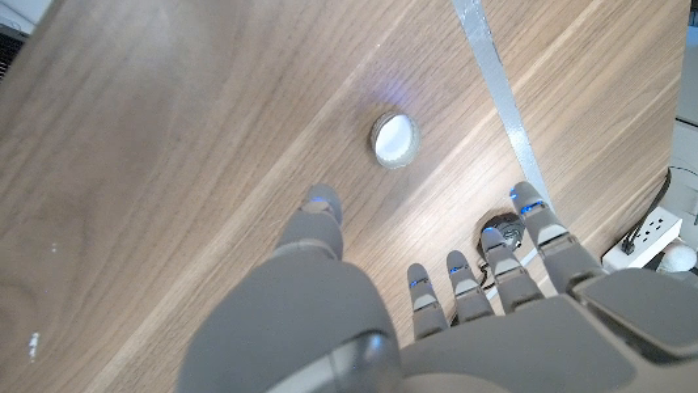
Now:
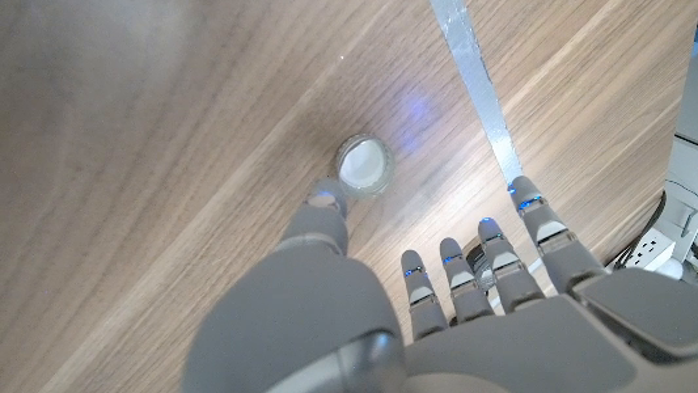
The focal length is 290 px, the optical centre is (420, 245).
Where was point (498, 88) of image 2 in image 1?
[508, 69]
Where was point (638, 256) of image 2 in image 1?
[645, 233]
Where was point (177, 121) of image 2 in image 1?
[252, 100]
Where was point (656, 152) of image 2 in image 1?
[658, 130]
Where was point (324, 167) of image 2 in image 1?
[362, 140]
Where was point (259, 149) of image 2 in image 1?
[311, 125]
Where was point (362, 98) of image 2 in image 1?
[393, 80]
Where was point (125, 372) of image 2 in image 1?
[195, 322]
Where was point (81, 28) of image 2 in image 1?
[192, 27]
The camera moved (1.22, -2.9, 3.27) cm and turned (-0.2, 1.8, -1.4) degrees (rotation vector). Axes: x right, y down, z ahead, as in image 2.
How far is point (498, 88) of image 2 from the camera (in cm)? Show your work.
In image 1: (508, 69)
Lens distortion: small, but non-square pixels can throw off triangulation
Estimated depth ≈ 21.7 cm
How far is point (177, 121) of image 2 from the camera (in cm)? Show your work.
In image 1: (252, 100)
Lens distortion: small, but non-square pixels can throw off triangulation
Estimated depth ≈ 14.3 cm
